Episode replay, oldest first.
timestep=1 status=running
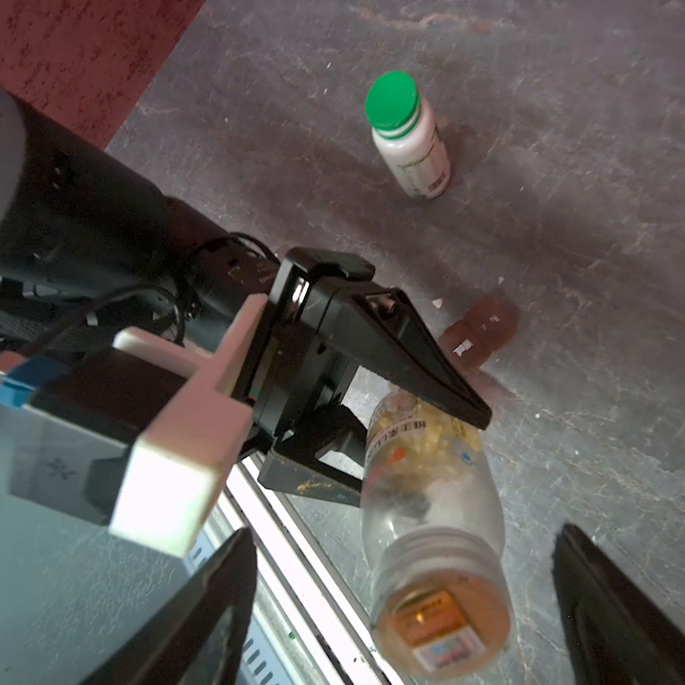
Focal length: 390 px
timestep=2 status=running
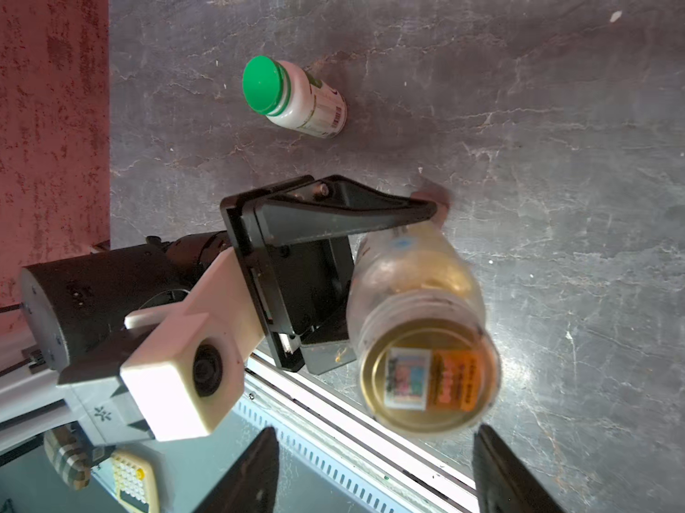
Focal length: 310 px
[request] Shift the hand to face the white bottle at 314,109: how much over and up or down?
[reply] Shift it 0.049 m left and 0.081 m up.
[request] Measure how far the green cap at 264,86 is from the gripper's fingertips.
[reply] Something like 0.265 m.
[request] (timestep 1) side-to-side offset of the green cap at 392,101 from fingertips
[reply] Roughly 0.001 m left for the green cap at 392,101.
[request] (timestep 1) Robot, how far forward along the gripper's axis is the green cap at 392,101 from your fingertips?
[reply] 0.254 m forward.
